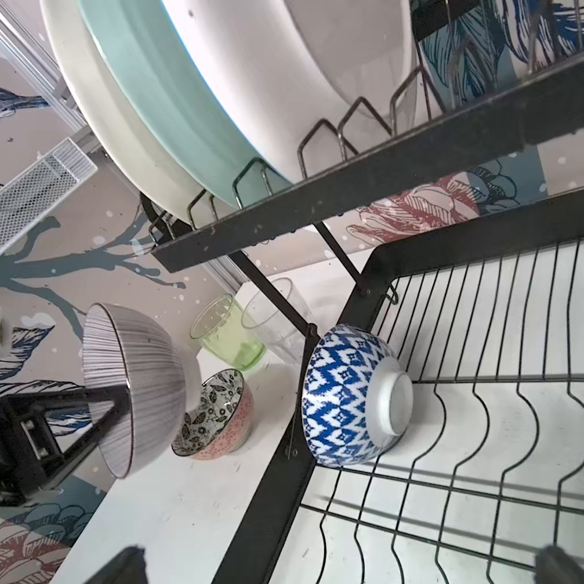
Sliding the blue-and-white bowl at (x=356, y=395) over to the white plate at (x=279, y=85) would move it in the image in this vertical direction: up.
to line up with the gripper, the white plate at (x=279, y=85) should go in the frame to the right.
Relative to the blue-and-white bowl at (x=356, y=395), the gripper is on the left.
